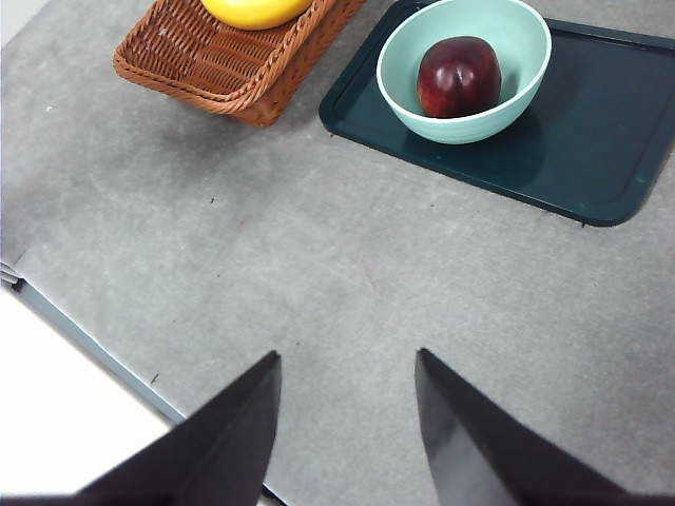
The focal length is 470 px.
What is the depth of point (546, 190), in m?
0.333
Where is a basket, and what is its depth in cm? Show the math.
Position in the image: (228, 58)
Edge pixels: (113, 63), (314, 63)
Apparent size = 314 − 113 = 201 px
Actual size ≈ 19.0 cm
Distance = focal length × actual size / apparent size = 470 × 19.0 / 201 = 44.4 cm
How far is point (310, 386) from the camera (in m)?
0.328
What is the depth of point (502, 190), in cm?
34.3
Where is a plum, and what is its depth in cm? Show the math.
Position in the image: (459, 76)
Edge pixels: (416, 84), (499, 69)
Apparent size = √((499 − 416)² + (84 − 69)²) = 84 px
Actual size ≈ 5.8 cm
Distance = focal length × actual size / apparent size = 470 × 5.8 / 84 = 32.5 cm
